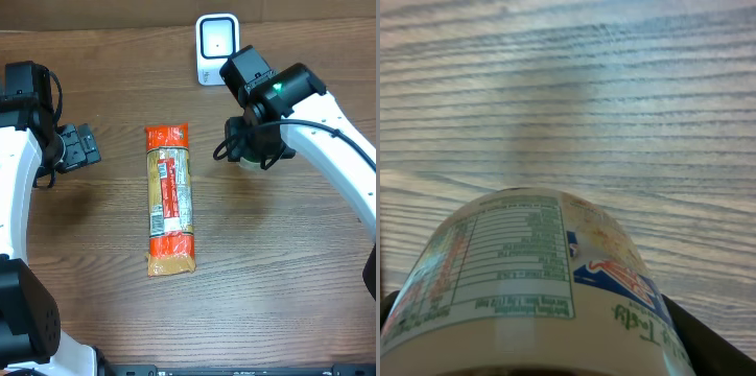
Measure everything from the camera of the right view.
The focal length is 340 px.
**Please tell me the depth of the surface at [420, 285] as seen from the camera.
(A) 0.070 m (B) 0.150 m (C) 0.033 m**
A

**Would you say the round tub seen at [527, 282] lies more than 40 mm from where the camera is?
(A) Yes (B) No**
A

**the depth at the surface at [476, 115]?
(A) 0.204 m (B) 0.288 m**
A

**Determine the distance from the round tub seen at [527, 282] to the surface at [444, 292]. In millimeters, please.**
17 mm

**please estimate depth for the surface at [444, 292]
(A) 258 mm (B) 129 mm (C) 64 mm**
C

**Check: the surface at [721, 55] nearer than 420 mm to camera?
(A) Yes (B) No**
A

